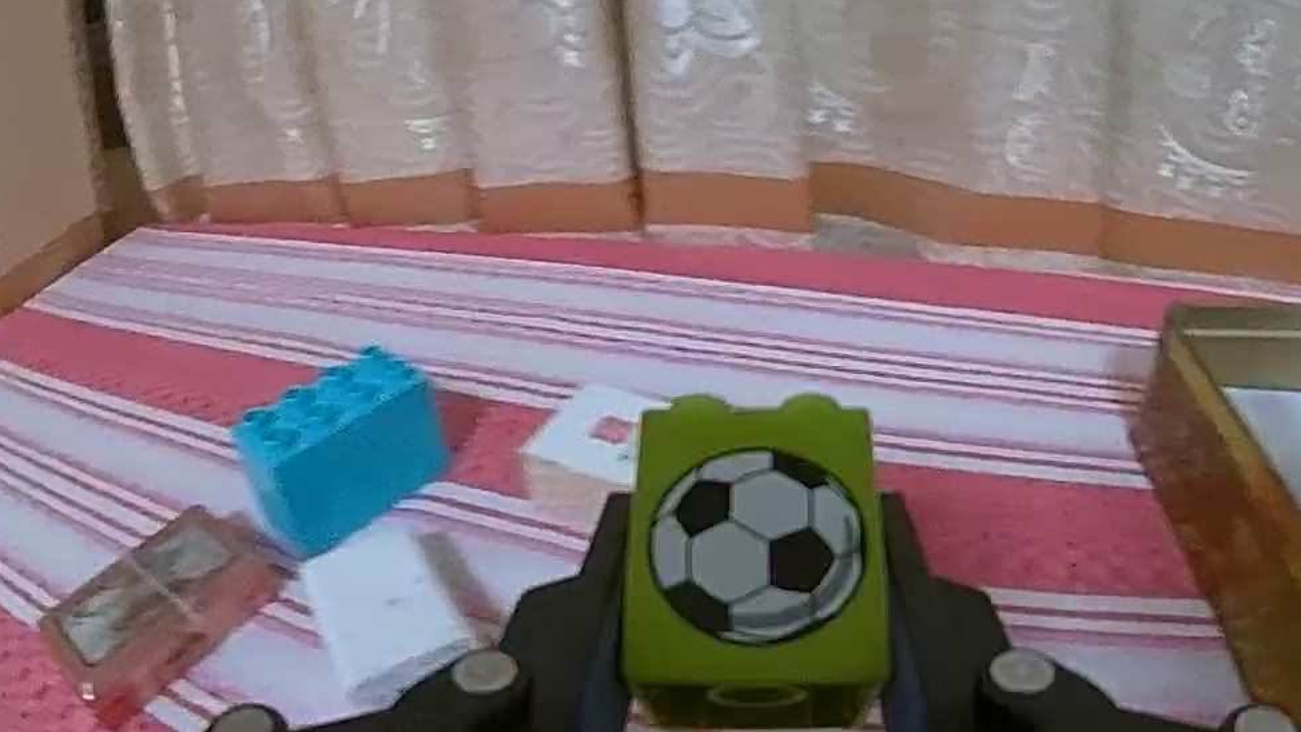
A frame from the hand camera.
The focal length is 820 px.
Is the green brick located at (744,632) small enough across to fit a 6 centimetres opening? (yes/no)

yes

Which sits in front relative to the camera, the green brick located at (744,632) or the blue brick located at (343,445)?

That's the green brick.

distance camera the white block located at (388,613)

Close to 17.9 centimetres.

